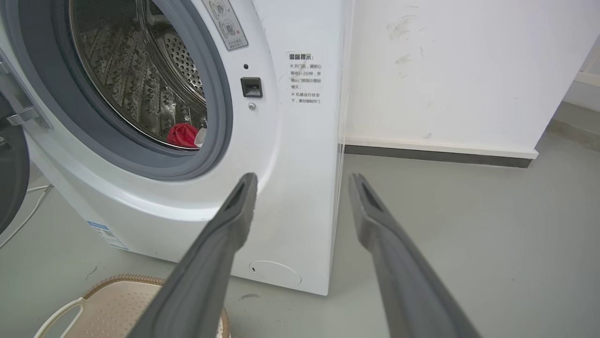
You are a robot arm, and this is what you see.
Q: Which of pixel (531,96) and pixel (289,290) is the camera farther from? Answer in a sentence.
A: In terms of distance to the camera, between pixel (531,96) and pixel (289,290) the larger belongs to pixel (531,96).
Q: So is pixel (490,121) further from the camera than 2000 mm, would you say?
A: no
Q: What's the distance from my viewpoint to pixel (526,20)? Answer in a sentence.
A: Looking through the camera, pixel (526,20) is about 572 mm away.
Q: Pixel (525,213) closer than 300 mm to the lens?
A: no
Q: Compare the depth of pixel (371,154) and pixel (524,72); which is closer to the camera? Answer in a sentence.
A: Of pixel (371,154) and pixel (524,72), the one in front from the camera's view is pixel (524,72).
